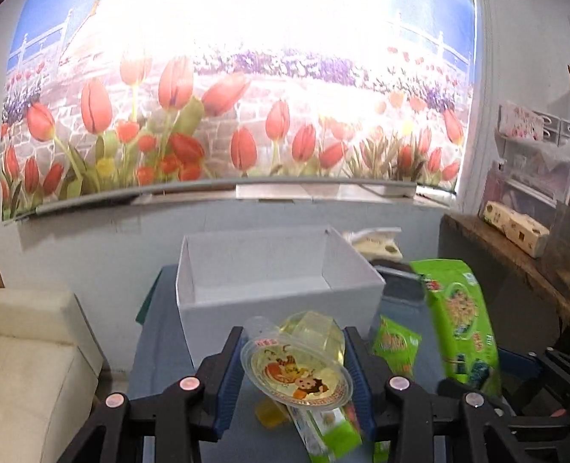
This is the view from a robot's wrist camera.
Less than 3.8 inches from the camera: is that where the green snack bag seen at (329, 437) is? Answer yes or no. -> No.
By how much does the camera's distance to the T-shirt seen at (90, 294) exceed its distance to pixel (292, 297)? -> No T-shirt visible.
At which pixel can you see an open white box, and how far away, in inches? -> (274, 285), 21.1 inches
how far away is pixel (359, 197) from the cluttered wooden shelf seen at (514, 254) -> 19.7 inches.
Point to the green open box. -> Not found.
